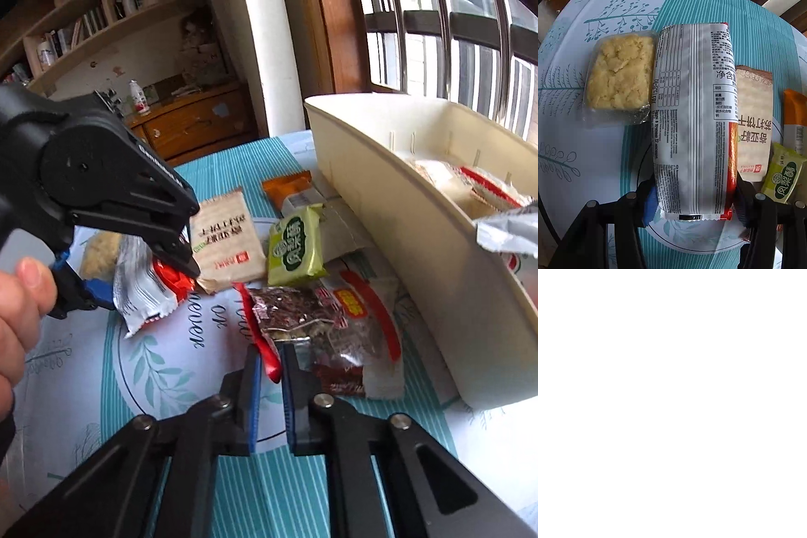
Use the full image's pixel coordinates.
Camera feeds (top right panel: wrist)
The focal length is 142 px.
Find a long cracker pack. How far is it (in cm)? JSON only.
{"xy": [692, 115], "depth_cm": 8.6}
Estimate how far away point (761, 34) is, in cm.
15.5
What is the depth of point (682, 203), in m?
0.09
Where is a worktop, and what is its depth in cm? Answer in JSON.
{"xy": [580, 161], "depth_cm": 11.3}
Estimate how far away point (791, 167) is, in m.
0.13
